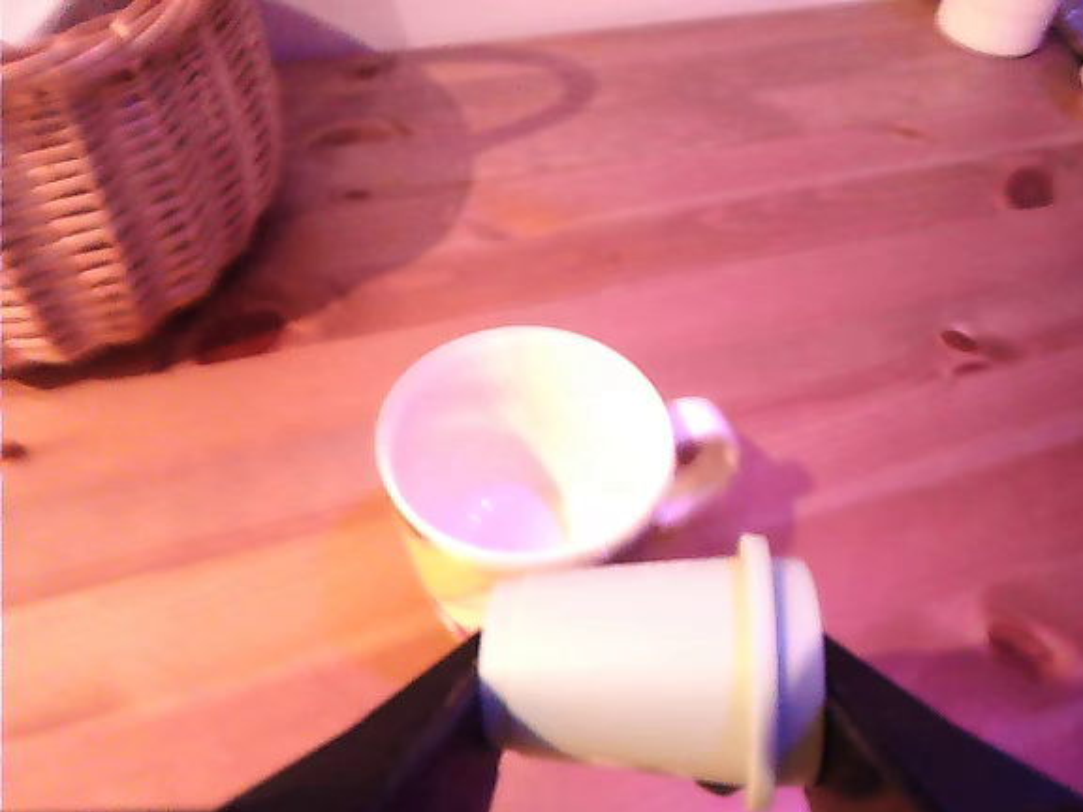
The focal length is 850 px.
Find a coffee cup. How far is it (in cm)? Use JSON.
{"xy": [527, 452], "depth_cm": 29.6}
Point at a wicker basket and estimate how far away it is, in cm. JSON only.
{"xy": [123, 170], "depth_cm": 28.7}
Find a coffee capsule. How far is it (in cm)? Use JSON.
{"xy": [649, 668], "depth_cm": 10.7}
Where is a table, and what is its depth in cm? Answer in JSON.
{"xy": [903, 262], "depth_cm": 42.2}
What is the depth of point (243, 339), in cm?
36.3
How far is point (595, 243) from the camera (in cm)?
41.5
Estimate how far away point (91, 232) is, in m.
0.290
